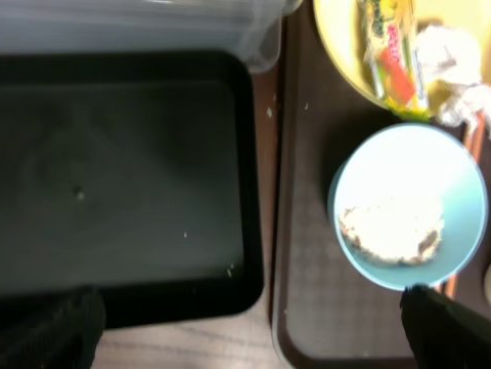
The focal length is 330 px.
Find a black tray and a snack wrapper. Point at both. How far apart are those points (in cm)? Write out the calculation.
Black tray: pixel (90, 180), depth ≈ 25.5 cm
Snack wrapper: pixel (390, 22), depth ≈ 26.6 cm
Gap across the image ≈ 26.8 cm
Depth gap = 26.6 − 25.5 = 1.1 cm
Distance = √(gap across the image² + depth gap²) = √(26.8² + 1.1²) = 26.8 cm
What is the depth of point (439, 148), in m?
0.254
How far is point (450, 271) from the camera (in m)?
0.249
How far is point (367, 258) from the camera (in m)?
0.268
